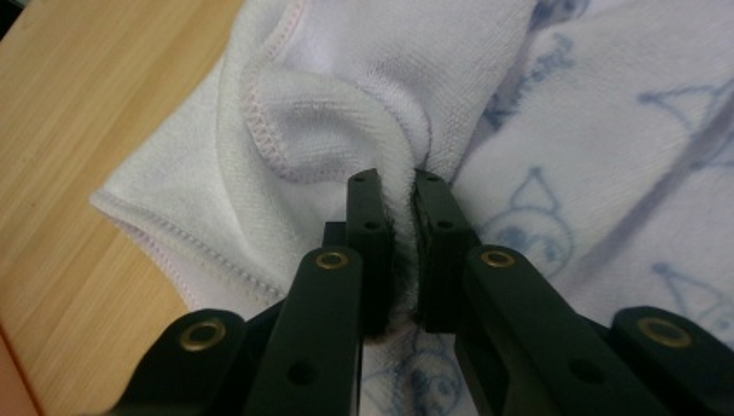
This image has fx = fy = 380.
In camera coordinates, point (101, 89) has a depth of 7.3 inches.
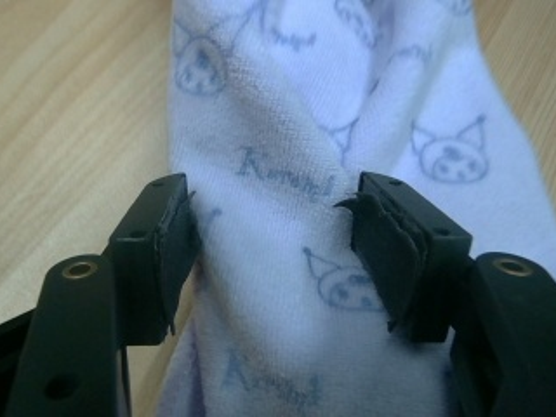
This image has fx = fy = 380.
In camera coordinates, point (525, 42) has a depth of 7.5 inches.
